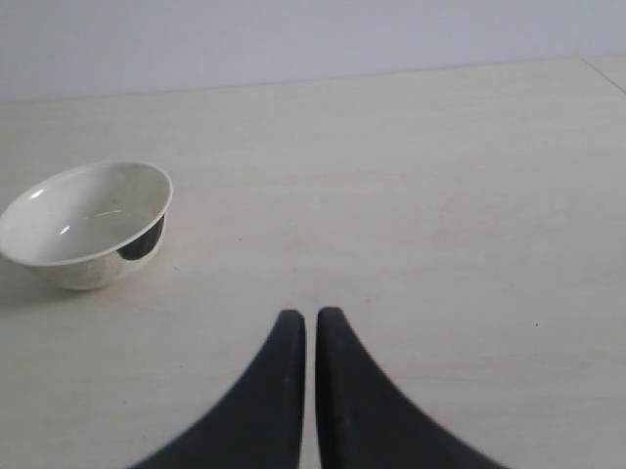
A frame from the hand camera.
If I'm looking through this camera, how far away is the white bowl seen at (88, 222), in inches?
approx. 16.3 inches
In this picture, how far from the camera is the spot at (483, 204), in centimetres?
approx. 42.4 centimetres
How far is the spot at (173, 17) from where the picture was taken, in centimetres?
approx. 60.4 centimetres
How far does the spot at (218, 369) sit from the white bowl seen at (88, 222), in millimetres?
approx. 192 millimetres
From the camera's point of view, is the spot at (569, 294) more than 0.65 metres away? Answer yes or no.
no
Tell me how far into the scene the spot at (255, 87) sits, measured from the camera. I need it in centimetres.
approx. 66.5 centimetres
